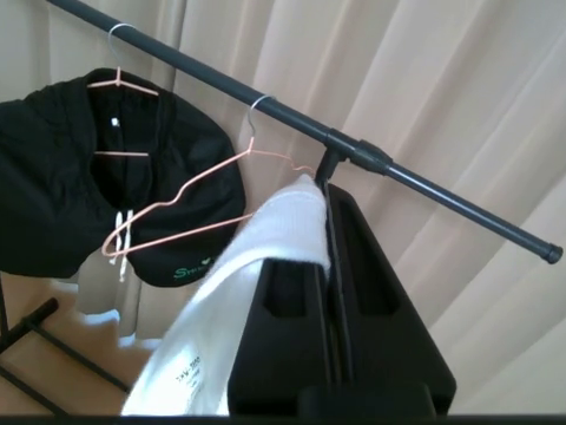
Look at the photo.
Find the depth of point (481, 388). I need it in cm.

95.0 centimetres.

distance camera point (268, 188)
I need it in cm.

94.0 centimetres, roughly.

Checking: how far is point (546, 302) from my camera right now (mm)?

I'd estimate 761 millimetres.

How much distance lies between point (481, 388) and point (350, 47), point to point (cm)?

It comes to 87.5 centimetres.

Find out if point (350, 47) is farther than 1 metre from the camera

No

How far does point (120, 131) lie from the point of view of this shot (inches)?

It's roughly 26.0 inches from the lens.

